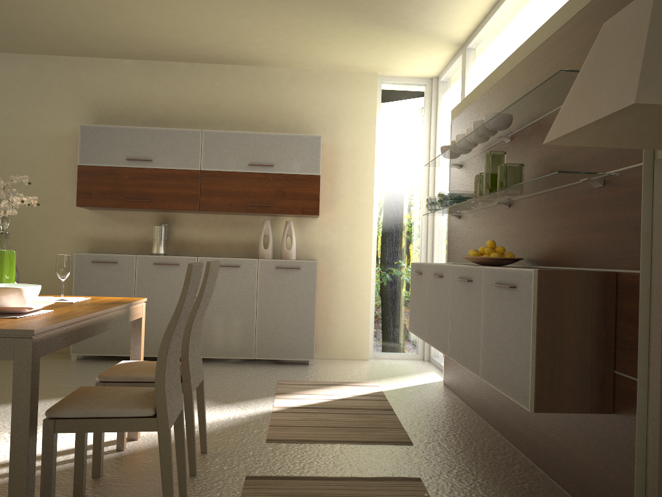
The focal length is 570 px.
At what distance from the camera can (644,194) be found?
2153 mm

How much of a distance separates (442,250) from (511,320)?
3.23 meters

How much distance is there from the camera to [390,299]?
19.9 ft

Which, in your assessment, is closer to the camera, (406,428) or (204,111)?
(406,428)

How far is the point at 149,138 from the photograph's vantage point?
5494mm

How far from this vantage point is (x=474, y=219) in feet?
13.7

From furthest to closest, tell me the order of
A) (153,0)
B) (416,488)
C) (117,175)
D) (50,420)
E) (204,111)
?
(204,111) > (117,175) > (153,0) > (416,488) > (50,420)

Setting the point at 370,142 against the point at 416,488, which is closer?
the point at 416,488

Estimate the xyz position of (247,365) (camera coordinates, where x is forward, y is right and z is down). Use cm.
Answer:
(547, -79, 111)

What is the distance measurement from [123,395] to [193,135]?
3701 mm

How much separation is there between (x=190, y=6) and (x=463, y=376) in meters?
3.57

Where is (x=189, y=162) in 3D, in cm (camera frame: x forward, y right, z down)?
(552, -136, -83)

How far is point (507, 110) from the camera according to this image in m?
2.93

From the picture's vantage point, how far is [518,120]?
3.12 metres

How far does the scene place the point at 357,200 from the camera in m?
5.95

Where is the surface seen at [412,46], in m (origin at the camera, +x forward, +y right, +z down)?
(5.23, 0.74, -1.84)

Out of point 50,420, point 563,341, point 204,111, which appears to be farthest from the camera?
point 204,111

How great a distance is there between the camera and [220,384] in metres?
4.65

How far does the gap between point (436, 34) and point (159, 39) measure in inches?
98.4

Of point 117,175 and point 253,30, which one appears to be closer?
point 253,30

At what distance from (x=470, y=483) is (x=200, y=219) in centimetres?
397

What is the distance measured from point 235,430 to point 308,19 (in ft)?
10.6

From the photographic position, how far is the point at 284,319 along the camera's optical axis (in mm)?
5553
